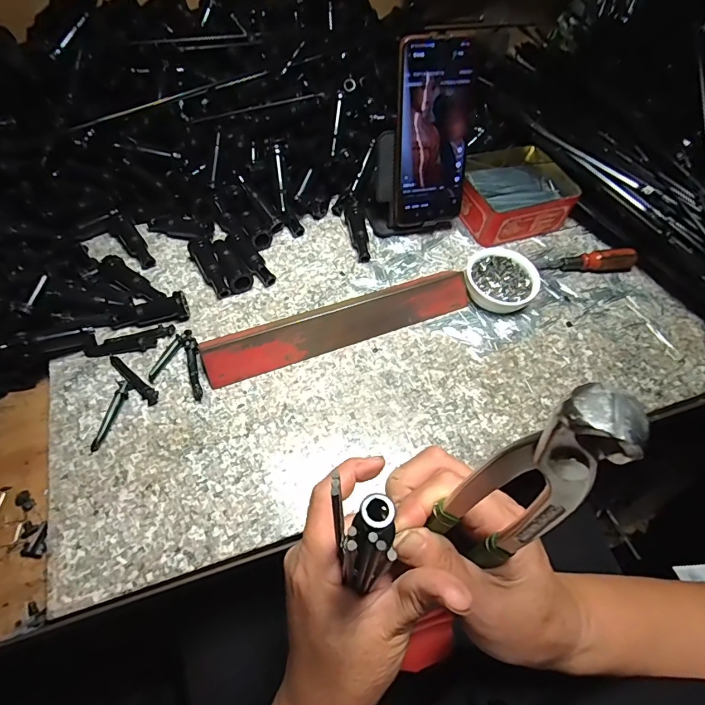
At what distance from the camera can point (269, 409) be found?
0.362 m

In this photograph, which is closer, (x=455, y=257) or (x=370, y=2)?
(x=455, y=257)

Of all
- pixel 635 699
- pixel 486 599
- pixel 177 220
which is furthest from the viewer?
pixel 177 220

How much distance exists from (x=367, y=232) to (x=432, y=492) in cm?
34.2

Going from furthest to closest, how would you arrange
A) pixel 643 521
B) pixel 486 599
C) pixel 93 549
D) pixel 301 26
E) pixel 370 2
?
1. pixel 643 521
2. pixel 370 2
3. pixel 301 26
4. pixel 93 549
5. pixel 486 599

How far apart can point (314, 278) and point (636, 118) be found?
0.395 metres

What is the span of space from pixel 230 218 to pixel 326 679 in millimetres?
413

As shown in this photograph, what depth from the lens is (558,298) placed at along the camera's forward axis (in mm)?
459

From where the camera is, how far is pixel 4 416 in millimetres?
366

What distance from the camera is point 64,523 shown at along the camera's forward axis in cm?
30.2

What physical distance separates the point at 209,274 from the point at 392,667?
0.350 m

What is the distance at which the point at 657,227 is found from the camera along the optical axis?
1.451ft

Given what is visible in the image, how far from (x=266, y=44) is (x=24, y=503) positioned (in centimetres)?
51.6

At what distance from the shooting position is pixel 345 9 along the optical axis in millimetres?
546

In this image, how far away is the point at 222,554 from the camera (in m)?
0.301

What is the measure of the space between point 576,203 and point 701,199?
11.8cm

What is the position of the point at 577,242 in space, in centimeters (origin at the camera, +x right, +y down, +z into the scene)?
(26.9, -13.1, 51.1)

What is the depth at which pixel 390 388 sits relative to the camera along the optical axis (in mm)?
381

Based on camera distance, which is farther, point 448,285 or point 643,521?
point 643,521

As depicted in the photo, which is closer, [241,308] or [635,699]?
[635,699]

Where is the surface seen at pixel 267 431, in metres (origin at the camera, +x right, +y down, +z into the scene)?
(-0.070, 0.065, 0.351)

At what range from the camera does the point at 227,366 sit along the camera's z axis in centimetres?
36.5

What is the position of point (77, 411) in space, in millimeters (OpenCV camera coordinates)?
(-223, 48, 347)
